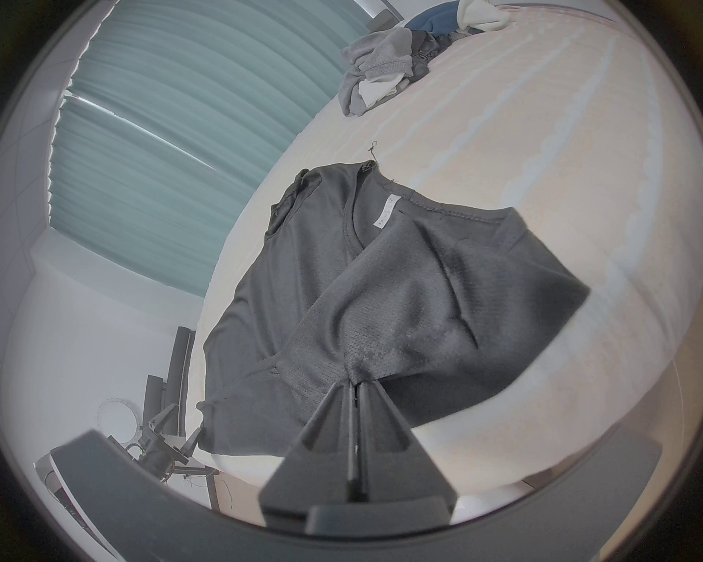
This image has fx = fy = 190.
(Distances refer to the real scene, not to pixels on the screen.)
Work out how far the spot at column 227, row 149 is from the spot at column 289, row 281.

roughly 164.7 centimetres

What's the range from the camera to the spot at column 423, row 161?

Estimated at 15.5 centimetres.

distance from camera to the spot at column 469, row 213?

Maybe 10.5 centimetres.

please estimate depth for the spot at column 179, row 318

I'd estimate 176.6 centimetres.

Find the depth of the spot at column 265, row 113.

104.9 centimetres from the camera.

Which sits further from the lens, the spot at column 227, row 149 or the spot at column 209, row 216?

The spot at column 209, row 216 is deeper.

